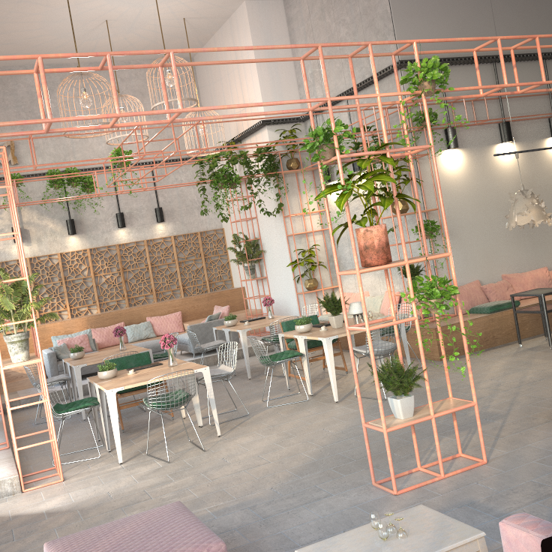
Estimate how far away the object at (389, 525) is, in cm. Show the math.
Endpoints: (370, 519), (403, 519)
Actual size: about 17.3 cm
Size in the image = 403 - 370 = 33 px
Focal length: about 670 px
Distance from the camera = focal length * actual size / size in the image = 670 * 17.3 / 33 = 351.2 cm
